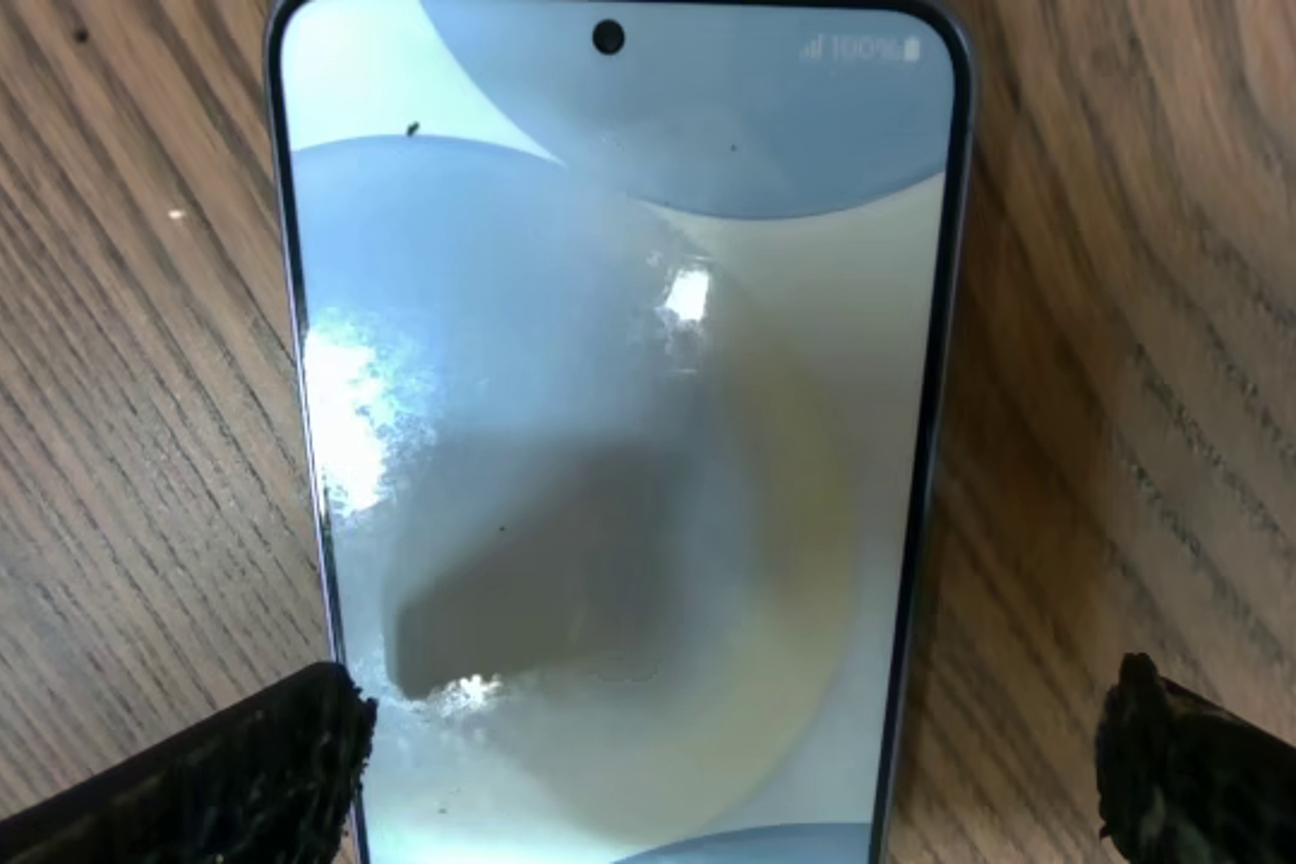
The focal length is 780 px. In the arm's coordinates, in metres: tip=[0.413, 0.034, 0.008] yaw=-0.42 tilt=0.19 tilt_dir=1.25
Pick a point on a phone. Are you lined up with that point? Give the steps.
Phone: at (622, 195)
Going straight down, the gripper lands at: (737, 684)
Offset right in the image ~ -0.013 m
Offset up in the image ~ 0.060 m
Image right, in the arm's axes = (cos(yaw), sin(yaw)) = (cos(-0.42), sin(-0.42)) = (0.913, -0.408)
Image up, in the arm's axes = (-sin(yaw), cos(yaw)) = (0.408, 0.913)
Move = offset right * image right + offset up * image up = -0.013 * (0.913, -0.408) + 0.060 * (0.408, 0.913) = (0.013, 0.060) m
New position = tip + move = (0.413, 0.034) + (0.013, 0.060) = (0.426, 0.094) m
Length of the move = sqrt(0.013**2 + 0.060**2) = 0.061 m
Lined up (within 0.02 m)? 0.061 >= 0.02, so no
